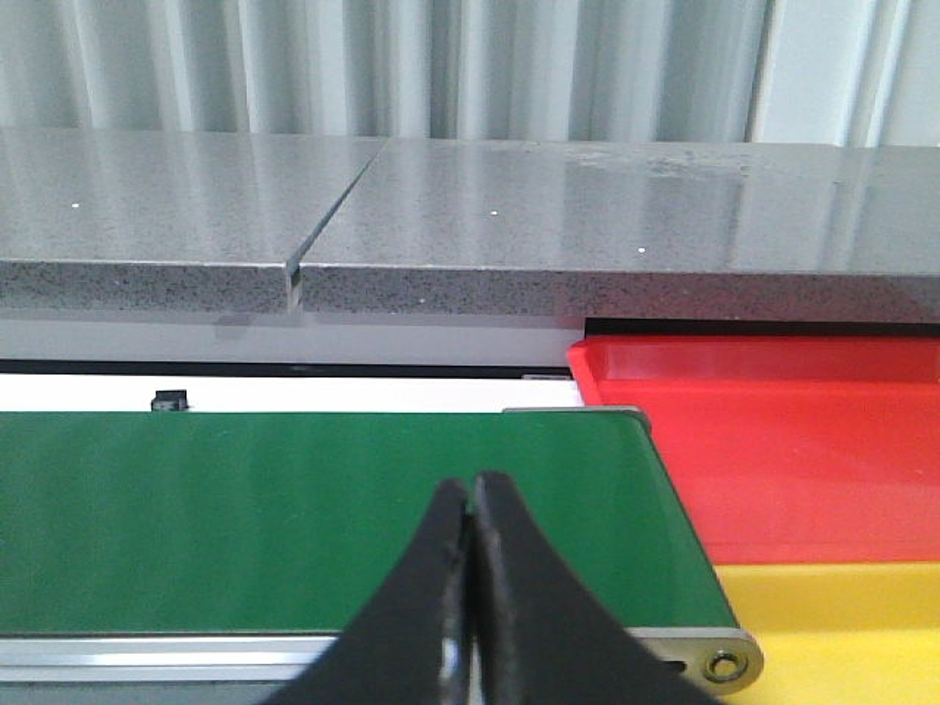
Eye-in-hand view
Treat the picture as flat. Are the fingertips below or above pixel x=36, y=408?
below
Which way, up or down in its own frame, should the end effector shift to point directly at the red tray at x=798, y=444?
down
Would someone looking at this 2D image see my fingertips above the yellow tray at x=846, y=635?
yes
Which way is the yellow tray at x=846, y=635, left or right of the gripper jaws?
right
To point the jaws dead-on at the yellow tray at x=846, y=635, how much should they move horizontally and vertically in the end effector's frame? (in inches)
right by 6.6 in, then down by 6.6 in
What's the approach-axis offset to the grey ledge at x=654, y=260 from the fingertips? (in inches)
16.3 in
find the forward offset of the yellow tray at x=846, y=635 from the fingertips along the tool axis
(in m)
0.156 m
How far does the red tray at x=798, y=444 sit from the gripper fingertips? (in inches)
16.6 in
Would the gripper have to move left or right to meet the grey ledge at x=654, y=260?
right
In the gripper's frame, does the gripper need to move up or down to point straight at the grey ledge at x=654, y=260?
down
